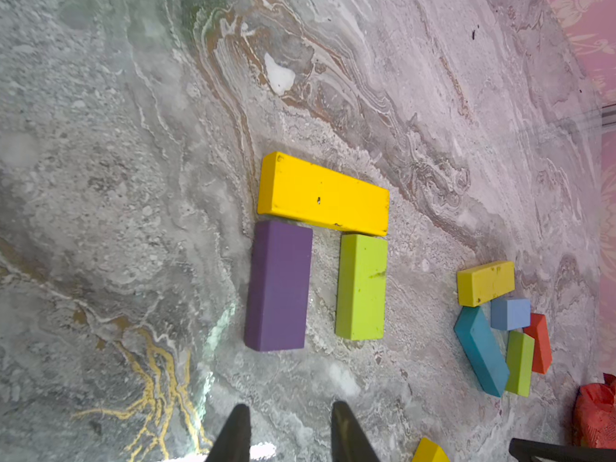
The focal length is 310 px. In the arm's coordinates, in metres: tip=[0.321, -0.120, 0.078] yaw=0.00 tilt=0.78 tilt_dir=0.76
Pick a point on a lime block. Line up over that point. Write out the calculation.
Lime block: at (361, 286)
Going straight down, the gripper lands at: (210, 358)
Offset right in the image ≈ 0.090 m
Offset up in the image ≈ 0.029 m
Image right, in the arm's axes = (cos(yaw), sin(yaw)) = (cos(0.00), sin(0.00)) = (1.000, 0.000)
Image up, in the arm's axes = (-sin(yaw), cos(yaw)) = (0.000, 1.000)
Move = offset right × image right + offset up × image up = 0.090 × (1.000, 0.000) + 0.029 × (0.000, 1.000) = (0.090, 0.029) m
New position = tip + move = (0.321, -0.120) + (0.090, 0.029) = (0.411, -0.091) m
Distance to move = √(0.090² + 0.029²) = 0.095 m
Lined up before moving (within 0.02 m)? 0.095 ≥ 0.02, so no
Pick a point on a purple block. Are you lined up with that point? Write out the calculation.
Purple block: at (278, 286)
Going straight down, the gripper lands at: (210, 358)
Offset right in the image ≈ 0.029 m
Offset up in the image ≈ 0.032 m
Image right, in the arm's axes = (cos(yaw), sin(yaw)) = (cos(0.00), sin(0.00)) = (1.000, 0.000)
Image up, in the arm's axes = (-sin(yaw), cos(yaw)) = (0.000, 1.000)
Move = offset right × image right + offset up × image up = 0.029 × (1.000, 0.000) + 0.032 × (0.000, 1.000) = (0.029, 0.032) m
New position = tip + move = (0.321, -0.120) + (0.029, 0.032) = (0.350, -0.088) m
Distance to move = √(0.029² + 0.032²) = 0.043 m
Lined up (within 0.02 m)? 0.043 ≥ 0.02, so no
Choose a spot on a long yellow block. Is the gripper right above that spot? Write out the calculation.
Long yellow block: at (323, 195)
Going straight down, the gripper lands at: (210, 358)
Offset right in the image ≈ 0.058 m
Offset up in the image ≈ 0.078 m
Image right, in the arm's axes = (cos(yaw), sin(yaw)) = (cos(0.00), sin(0.00)) = (1.000, 0.000)
Image up, in the arm's axes = (-sin(yaw), cos(yaw)) = (0.000, 1.000)
Move = offset right × image right + offset up × image up = 0.058 × (1.000, 0.000) + 0.078 × (0.000, 1.000) = (0.058, 0.078) m
New position = tip + move = (0.321, -0.120) + (0.058, 0.078) = (0.379, -0.042) m
Distance to move = √(0.058² + 0.078²) = 0.097 m
Lined up (within 0.02 m)? 0.097 ≥ 0.02, so no
